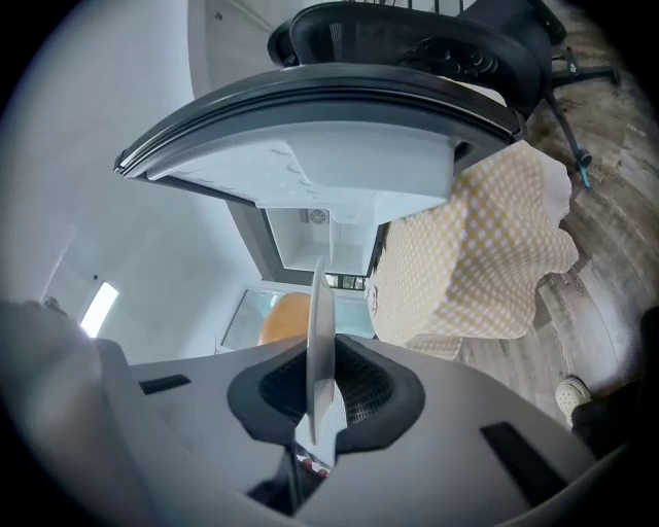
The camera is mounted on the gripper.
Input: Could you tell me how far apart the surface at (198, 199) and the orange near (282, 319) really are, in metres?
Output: 2.128 metres
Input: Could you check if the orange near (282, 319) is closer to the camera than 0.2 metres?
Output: yes
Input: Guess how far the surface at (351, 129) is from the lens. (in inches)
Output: 3.8 inches
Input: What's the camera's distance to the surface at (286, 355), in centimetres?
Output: 7.1 centimetres
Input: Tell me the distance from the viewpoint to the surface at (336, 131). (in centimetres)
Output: 9.7 centimetres
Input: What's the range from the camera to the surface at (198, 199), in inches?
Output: 56.0 inches
